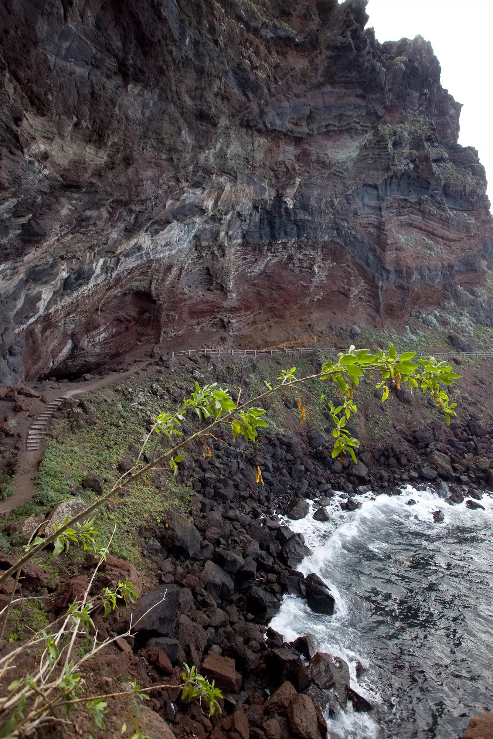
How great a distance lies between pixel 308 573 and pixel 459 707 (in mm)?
4942

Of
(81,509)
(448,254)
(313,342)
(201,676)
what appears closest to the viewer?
(201,676)

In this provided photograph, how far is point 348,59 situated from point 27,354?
21.4 metres

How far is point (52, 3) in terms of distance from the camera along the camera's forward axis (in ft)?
32.0

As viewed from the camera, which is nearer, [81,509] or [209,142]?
[81,509]

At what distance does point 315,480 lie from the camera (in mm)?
18188

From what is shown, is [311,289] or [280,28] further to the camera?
[311,289]

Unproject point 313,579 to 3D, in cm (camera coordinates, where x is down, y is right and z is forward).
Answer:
(641, 206, 1208)

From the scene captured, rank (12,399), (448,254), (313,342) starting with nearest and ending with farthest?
1. (12,399)
2. (313,342)
3. (448,254)

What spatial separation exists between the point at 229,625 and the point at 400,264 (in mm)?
25781

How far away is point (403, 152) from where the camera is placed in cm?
2756

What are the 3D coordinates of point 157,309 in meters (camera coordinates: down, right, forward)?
(-3.29, -4.87, 21.72)

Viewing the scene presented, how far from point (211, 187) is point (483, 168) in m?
28.2

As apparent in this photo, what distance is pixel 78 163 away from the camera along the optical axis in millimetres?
12227

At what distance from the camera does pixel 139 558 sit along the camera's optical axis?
10.8 meters

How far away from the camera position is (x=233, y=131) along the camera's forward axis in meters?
17.2

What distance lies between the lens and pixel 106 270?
1717 centimetres

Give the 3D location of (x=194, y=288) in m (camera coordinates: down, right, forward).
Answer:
(-4.64, -2.96, 22.56)

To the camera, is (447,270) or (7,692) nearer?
(7,692)

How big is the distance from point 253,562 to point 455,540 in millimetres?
9037

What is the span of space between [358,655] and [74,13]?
18386 mm

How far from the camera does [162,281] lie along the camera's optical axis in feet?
68.2

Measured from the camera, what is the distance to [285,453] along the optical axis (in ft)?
62.1
